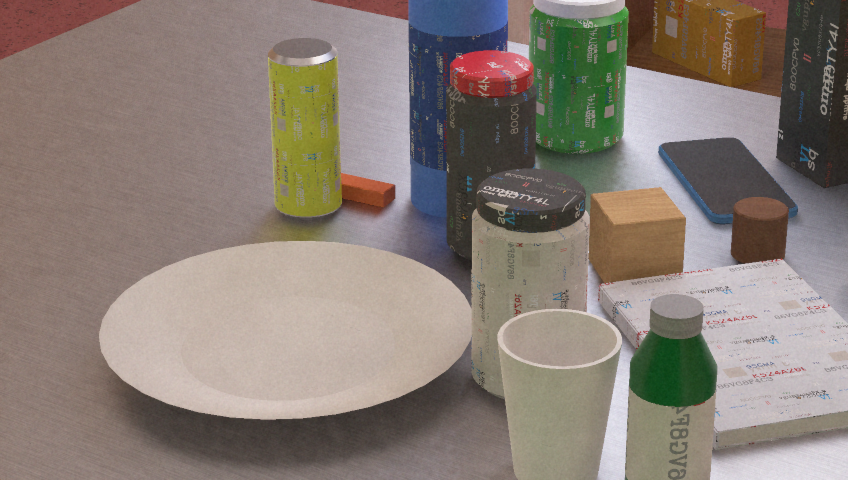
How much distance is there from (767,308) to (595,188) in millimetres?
254

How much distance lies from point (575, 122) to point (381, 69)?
0.881 feet

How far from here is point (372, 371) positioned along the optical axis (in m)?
1.26

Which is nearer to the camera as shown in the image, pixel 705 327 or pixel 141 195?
pixel 705 327

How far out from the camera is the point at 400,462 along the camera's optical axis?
116.3 cm

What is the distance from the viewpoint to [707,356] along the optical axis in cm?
107.8

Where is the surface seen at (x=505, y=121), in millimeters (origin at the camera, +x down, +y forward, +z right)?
(-85, 1353, 58)

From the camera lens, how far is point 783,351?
125.7 cm

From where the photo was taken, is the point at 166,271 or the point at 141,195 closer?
the point at 166,271

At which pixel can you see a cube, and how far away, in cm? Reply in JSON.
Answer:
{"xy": [635, 234], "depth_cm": 134.7}

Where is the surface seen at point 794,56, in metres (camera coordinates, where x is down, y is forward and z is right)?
(-0.148, 1.525, 0.299)

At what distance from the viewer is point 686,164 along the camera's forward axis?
1549 mm

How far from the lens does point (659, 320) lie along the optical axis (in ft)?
3.50

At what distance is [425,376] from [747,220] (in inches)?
12.12

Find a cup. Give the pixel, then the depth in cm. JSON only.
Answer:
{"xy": [558, 396], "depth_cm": 109.1}

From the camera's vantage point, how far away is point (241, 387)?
4.062 ft

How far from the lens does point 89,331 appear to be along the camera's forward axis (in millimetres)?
1317

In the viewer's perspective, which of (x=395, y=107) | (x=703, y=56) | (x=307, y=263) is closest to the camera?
(x=307, y=263)

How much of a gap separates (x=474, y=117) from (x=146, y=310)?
0.27m
